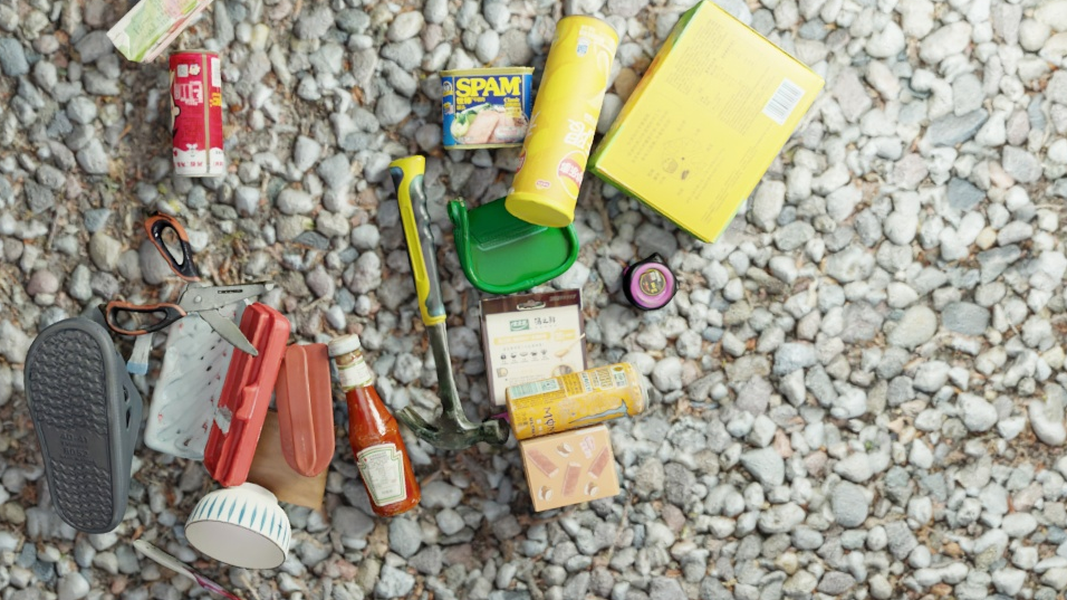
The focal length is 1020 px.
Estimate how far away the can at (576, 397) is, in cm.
109.5
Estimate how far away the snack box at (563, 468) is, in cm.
113.1
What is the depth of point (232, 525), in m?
1.111
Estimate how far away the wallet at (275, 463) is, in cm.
116.9
